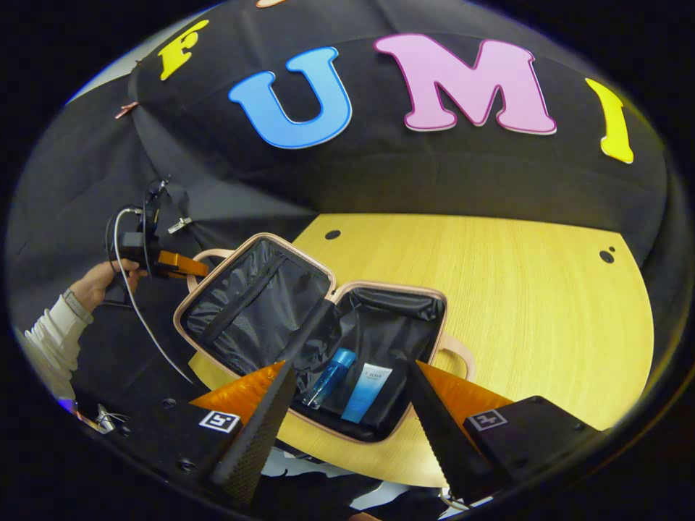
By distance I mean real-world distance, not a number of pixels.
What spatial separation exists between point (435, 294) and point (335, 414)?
0.933ft

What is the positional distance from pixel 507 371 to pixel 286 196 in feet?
2.87

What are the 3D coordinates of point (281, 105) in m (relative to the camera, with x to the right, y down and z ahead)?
(-0.175, -0.474, 0.471)

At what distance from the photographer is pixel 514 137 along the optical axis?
36.7 centimetres

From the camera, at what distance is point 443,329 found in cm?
33.2

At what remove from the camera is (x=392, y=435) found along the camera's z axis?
0.21 meters

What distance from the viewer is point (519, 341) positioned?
328 mm

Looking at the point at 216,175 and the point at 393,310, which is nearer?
the point at 393,310

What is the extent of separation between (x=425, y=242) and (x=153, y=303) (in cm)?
101.3

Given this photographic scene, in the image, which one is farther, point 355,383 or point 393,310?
point 393,310

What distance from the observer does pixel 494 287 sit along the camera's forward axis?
44.7cm

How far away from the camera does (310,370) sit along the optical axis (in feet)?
1.17

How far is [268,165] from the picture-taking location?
0.68 metres

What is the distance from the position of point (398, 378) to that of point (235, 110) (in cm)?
85.6

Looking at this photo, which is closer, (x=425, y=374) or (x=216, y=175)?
(x=425, y=374)

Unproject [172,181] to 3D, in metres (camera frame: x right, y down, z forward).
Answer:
(-0.613, -0.322, 0.599)

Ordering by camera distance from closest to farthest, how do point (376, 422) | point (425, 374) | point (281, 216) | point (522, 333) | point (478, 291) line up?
point (425, 374) → point (376, 422) → point (522, 333) → point (478, 291) → point (281, 216)

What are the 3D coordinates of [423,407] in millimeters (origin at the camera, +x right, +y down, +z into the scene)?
(43, 93, 100)

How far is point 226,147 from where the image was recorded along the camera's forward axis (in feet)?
2.07

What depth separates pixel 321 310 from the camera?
40.8cm

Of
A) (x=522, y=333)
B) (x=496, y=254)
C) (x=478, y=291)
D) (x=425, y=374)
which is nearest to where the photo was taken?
(x=425, y=374)

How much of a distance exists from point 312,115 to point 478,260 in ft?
1.98

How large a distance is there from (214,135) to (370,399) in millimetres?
926
